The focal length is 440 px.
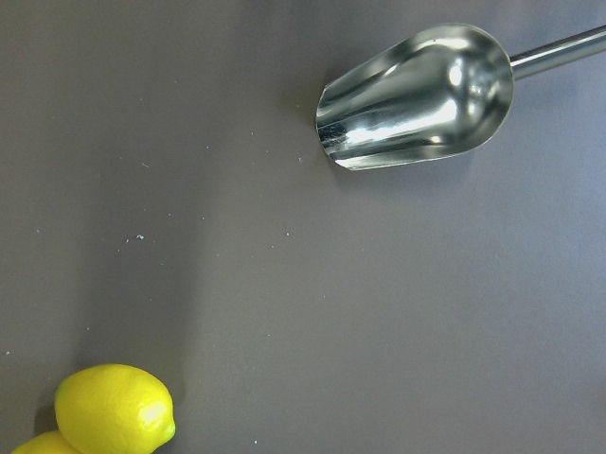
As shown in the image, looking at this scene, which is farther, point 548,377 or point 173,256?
point 548,377

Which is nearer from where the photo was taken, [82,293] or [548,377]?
[82,293]

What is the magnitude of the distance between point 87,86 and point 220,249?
164 mm

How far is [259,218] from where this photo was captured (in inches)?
14.19

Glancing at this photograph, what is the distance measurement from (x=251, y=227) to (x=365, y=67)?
0.154m

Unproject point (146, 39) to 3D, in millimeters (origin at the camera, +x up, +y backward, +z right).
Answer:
(146, -343, -124)

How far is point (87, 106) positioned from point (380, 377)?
1.077 ft

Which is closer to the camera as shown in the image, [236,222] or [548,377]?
[236,222]

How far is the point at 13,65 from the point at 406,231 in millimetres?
338

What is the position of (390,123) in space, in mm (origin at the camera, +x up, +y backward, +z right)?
(80, -341, 67)

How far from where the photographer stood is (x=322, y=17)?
0.354 metres

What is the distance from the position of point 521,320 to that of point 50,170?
16.27 inches

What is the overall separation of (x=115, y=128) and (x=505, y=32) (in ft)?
1.083

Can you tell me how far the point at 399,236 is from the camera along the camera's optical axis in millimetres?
372

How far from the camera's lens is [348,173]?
0.364 metres

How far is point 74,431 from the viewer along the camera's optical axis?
30.5cm

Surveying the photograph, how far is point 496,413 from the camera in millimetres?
391

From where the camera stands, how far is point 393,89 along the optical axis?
336 millimetres

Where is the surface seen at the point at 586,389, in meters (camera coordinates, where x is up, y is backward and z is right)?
(-0.149, -0.397, 0.257)

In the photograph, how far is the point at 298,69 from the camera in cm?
35.5

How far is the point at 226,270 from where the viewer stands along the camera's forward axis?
14.22 inches
